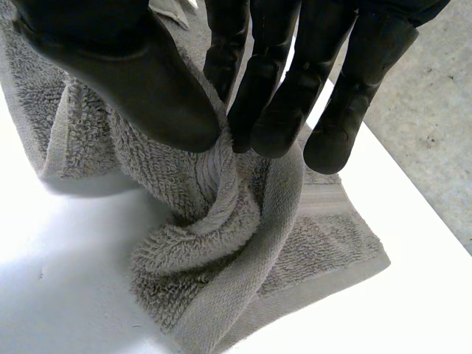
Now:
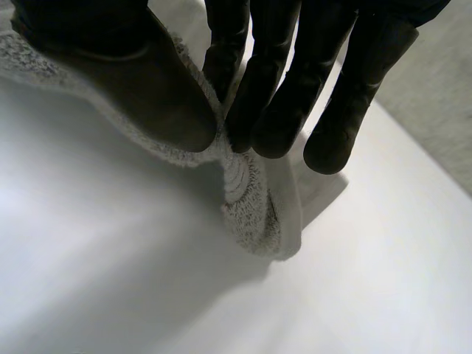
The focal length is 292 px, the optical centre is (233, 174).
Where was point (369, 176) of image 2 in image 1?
[418, 276]
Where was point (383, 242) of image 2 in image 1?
out of view
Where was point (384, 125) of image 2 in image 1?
[424, 212]
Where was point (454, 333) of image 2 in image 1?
out of view
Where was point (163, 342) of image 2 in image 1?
out of view
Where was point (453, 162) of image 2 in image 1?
out of view
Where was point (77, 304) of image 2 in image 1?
out of view
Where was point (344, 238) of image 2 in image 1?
out of view
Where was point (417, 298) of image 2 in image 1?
out of view
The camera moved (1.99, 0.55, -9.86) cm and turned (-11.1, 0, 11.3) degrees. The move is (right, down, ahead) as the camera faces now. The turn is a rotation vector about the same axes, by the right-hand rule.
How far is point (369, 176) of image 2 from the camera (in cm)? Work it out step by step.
Same point in image 1: (418, 276)
Lens distortion: small
With the camera's turn undone = (418, 276) rotated by (11.1, 0, -11.3) degrees = (422, 180)
Parallax in x = 422 − 369 = 53 px
Pixels from centre = 422 − 233 = 189 px
Depth = (focal length × move right − pixels from centre × move ahead) ÷ parallax = (292 × 1.99 − 189 × (-9.86)) ÷ 53 = (581.08 − (-1863.54)) ÷ 53 = 2444.62 ÷ 53 = 46.1 cm
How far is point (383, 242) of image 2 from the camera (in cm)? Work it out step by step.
Same point in image 1: out of view, so can't triangulate
Depth ≈ 37.4 cm
